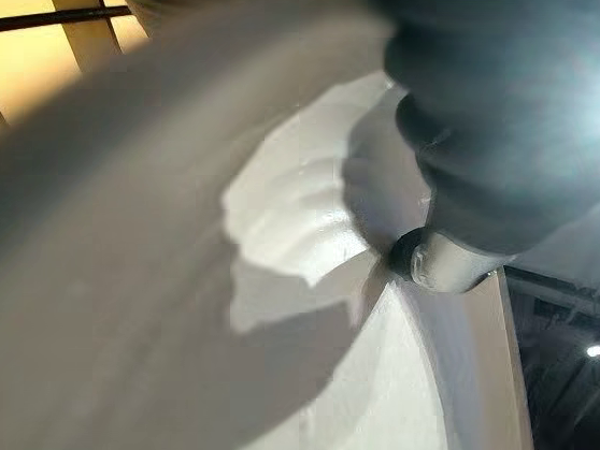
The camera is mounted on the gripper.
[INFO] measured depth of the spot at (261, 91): 8.2 centimetres
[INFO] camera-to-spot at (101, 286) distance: 7.3 centimetres
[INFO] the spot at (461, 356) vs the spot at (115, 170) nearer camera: the spot at (115, 170)
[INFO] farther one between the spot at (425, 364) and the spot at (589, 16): the spot at (425, 364)
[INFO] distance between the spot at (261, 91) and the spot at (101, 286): 5.7 centimetres
